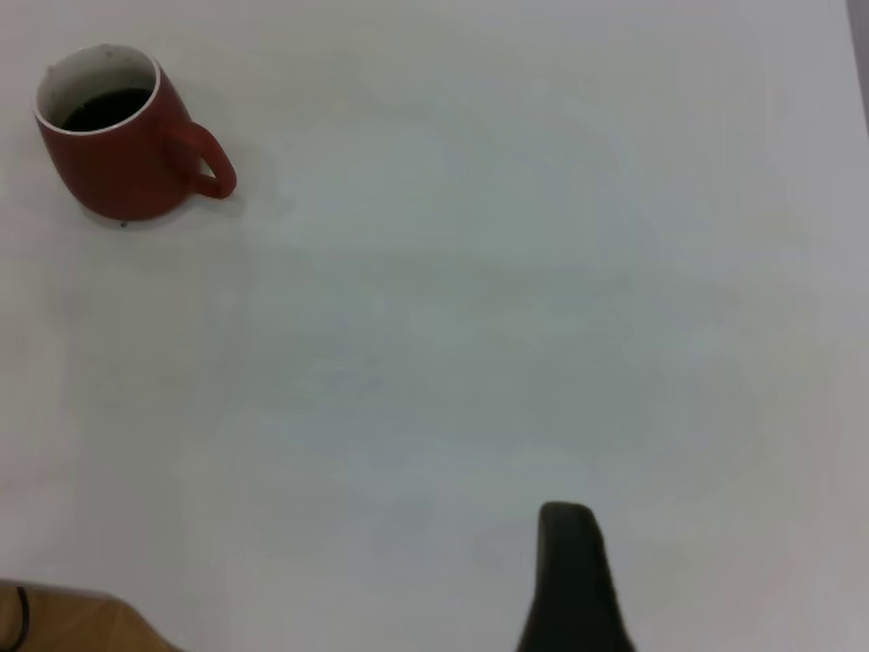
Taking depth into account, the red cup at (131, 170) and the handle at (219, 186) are 5.7 centimetres apart.
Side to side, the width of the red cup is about 9.4 centimetres.
